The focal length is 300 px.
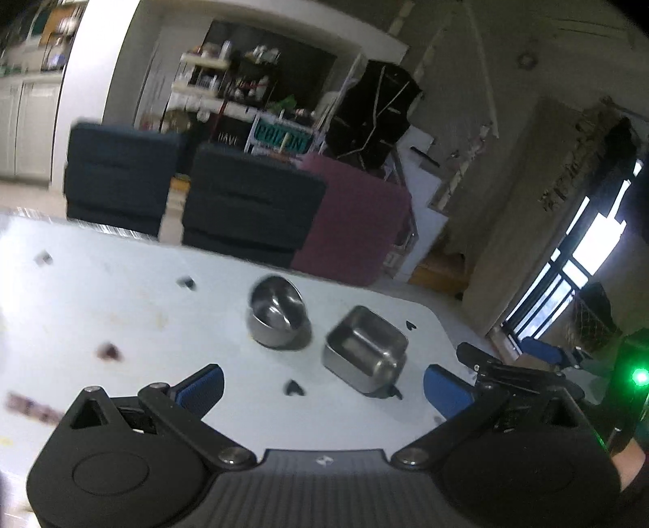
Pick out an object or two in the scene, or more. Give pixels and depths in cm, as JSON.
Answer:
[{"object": "square steel bowl", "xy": [365, 349], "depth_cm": 48.9}, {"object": "round steel bowl", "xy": [278, 313], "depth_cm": 46.4}, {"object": "white table", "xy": [122, 301], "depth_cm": 35.6}]

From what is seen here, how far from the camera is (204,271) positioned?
0.48m

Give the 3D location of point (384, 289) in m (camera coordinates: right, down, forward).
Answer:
(0.473, -0.067, 2.335)

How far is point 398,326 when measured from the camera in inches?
23.13

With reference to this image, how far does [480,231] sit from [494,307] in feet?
2.68

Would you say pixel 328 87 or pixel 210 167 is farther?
pixel 328 87

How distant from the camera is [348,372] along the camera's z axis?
407mm

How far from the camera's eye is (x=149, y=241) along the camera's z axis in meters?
0.47

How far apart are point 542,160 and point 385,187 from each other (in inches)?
67.20

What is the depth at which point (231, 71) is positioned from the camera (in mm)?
1474

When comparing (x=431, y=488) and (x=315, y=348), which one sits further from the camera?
(x=315, y=348)

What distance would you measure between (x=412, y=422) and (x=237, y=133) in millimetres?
1883

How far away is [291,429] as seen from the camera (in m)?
0.33

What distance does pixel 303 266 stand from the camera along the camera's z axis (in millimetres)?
2032

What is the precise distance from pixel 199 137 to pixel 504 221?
2.67 metres

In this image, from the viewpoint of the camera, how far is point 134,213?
2.494 ft

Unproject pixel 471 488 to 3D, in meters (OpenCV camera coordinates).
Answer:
(0.029, 0.037, 0.045)

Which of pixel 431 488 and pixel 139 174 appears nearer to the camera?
pixel 431 488
